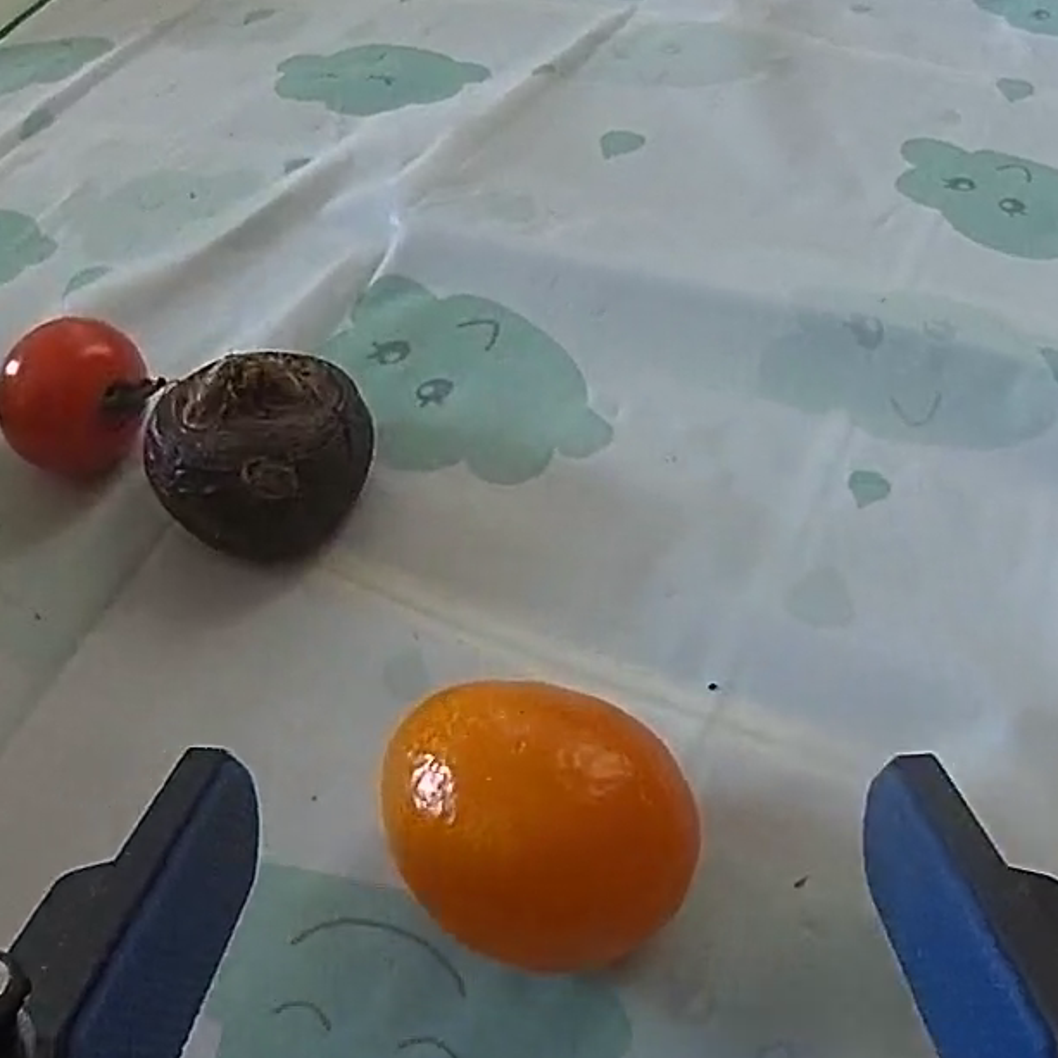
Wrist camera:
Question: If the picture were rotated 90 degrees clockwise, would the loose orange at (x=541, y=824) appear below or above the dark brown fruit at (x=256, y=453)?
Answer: below

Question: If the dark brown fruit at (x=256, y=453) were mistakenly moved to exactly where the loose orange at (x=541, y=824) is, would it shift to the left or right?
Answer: right

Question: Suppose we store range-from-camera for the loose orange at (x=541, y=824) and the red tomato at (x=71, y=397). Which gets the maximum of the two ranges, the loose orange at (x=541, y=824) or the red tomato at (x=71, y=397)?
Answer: the red tomato

